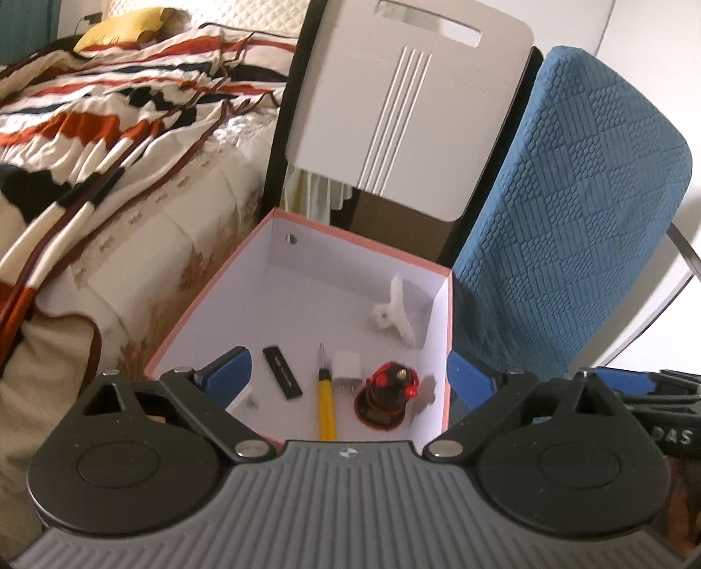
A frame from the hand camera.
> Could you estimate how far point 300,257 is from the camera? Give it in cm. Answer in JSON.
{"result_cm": 55.6}
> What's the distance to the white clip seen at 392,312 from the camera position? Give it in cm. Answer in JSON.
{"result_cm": 51.2}
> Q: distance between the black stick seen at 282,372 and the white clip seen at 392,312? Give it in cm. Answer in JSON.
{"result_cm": 19.5}
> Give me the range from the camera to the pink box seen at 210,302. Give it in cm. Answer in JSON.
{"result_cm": 37.3}
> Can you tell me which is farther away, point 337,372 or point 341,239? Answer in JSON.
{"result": "point 341,239"}
